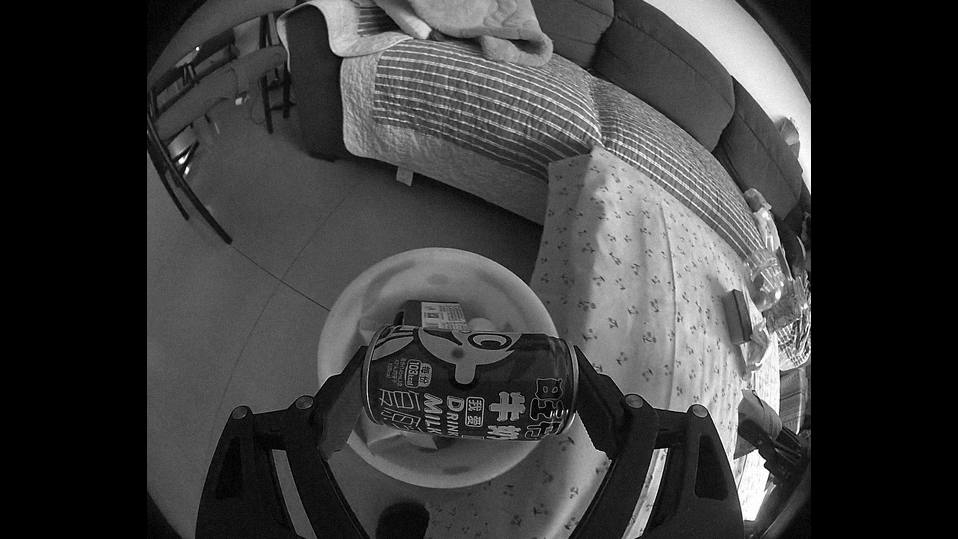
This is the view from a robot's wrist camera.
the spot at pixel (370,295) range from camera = 0.187 m
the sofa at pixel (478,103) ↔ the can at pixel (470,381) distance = 0.428 m
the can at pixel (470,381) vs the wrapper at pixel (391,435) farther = the wrapper
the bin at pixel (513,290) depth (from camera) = 0.208 m
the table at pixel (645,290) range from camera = 0.223 m
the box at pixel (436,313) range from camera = 0.223 m
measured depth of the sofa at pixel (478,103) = 0.367 m
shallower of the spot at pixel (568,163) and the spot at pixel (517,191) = the spot at pixel (568,163)
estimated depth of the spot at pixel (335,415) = 0.065 m
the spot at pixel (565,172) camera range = 0.379 m
